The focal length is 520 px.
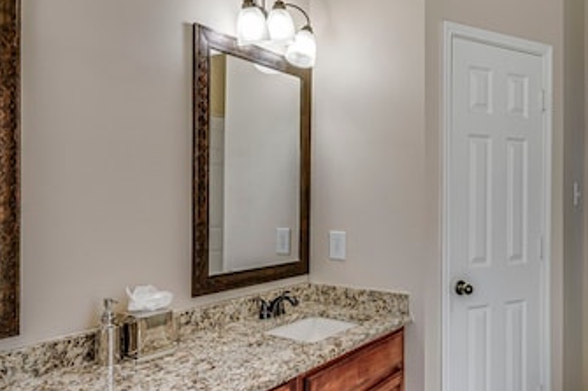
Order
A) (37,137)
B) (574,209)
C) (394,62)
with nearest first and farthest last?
(37,137), (394,62), (574,209)

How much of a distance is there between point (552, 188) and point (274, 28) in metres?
1.58

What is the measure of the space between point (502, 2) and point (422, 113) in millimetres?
761

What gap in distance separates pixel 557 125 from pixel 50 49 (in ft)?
7.53

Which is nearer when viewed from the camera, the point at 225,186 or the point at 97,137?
the point at 97,137

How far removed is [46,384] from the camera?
4.68ft

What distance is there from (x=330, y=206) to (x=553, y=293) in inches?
48.5

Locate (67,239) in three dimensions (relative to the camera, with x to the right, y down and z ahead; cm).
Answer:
(-68, 13, 160)

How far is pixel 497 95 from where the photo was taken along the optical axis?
2.38 metres

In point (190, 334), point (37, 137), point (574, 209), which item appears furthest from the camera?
point (574, 209)

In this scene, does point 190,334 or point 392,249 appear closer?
point 190,334

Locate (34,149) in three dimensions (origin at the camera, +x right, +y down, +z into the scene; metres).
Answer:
(-0.74, -0.13, 1.52)

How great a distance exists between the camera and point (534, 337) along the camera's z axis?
251cm

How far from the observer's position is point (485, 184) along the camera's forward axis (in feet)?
7.69

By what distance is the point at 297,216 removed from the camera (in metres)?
2.46

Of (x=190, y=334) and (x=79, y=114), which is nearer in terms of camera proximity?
(x=79, y=114)

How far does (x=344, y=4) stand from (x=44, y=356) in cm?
191

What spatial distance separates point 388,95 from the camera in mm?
2293

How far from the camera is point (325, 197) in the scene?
2493 mm

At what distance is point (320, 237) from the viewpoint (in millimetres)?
2500

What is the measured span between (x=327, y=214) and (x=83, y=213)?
117 cm

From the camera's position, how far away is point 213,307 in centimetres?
204

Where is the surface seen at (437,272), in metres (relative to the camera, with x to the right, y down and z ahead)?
(0.63, 0.33, 2.21)
